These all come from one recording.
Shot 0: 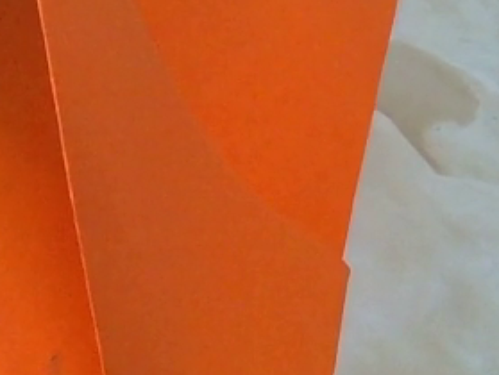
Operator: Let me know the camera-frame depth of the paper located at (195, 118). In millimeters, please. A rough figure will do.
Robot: 130 mm
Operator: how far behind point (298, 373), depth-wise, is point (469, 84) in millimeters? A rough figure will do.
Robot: 50 mm
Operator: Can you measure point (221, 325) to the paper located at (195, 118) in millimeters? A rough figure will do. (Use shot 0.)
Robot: 40 mm
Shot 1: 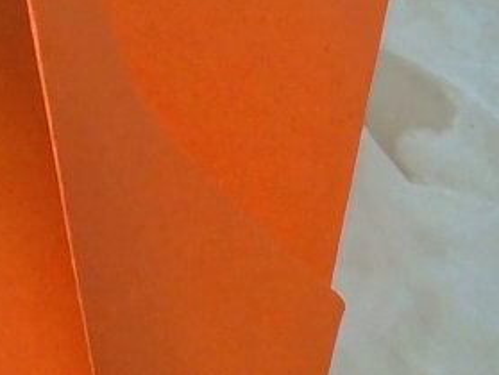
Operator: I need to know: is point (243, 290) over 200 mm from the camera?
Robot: No
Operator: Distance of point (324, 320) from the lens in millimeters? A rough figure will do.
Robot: 127 mm
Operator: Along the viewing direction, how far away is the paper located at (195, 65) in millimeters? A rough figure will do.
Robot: 146 mm
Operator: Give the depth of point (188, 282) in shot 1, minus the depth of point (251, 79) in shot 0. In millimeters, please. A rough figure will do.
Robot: -29 mm
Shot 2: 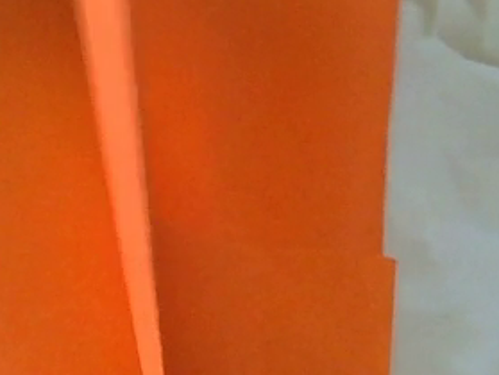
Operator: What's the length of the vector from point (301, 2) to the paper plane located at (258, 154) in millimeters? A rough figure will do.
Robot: 35 mm
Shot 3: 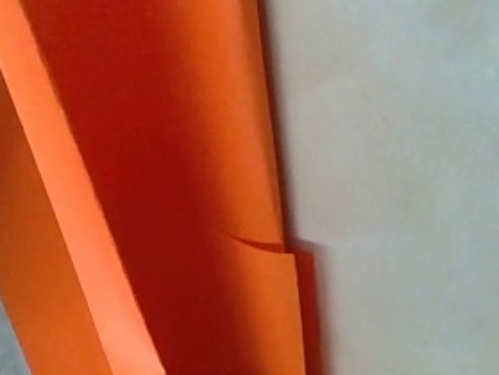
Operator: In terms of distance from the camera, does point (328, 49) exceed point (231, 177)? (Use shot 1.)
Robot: Yes
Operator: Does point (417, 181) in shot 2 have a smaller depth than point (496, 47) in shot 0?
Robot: Yes
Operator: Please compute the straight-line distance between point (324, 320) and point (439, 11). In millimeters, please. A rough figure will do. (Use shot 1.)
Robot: 88 mm
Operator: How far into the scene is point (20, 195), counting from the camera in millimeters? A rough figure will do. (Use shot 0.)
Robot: 119 mm
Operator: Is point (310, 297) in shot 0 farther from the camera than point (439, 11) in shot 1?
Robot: No
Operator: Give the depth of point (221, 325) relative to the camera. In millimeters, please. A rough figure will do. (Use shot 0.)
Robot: 111 mm
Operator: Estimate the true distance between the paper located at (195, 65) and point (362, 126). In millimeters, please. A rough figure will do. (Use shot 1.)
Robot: 37 mm
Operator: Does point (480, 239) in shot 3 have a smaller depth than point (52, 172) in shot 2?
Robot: Yes
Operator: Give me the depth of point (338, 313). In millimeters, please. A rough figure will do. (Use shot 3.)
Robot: 73 mm
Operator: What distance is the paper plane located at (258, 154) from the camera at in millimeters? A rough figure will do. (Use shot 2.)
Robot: 123 mm
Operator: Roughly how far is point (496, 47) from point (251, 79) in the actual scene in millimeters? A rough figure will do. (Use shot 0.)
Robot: 68 mm
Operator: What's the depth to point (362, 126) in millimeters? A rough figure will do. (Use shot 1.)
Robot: 153 mm
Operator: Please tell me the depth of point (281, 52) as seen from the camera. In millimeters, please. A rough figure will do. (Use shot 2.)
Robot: 134 mm
